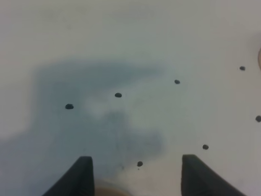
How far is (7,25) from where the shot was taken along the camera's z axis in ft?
1.033

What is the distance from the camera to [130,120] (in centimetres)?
29.4

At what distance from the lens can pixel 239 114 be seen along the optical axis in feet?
1.043

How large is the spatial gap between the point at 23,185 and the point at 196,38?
275 millimetres

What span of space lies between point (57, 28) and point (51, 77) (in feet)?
0.222

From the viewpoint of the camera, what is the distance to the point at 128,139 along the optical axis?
286 mm

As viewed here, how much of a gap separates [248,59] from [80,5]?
0.780 ft

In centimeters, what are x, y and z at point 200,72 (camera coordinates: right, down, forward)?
(9.0, -3.3, 33.1)

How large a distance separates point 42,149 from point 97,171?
62 mm

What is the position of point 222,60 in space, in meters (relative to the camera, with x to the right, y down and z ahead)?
(0.123, -0.050, 0.343)

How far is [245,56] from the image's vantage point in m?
0.351

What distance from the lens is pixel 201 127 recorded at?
304 mm

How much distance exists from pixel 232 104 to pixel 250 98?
2.8 cm

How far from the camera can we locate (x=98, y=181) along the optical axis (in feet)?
0.874

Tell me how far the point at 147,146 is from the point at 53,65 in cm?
14.6

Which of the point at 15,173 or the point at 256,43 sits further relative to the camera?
the point at 256,43

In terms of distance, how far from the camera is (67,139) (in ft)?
0.907

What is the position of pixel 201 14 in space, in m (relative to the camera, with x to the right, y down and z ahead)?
(0.101, -0.119, 0.366)

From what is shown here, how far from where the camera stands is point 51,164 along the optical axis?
265 millimetres

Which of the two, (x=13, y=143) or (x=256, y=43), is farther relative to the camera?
(x=256, y=43)
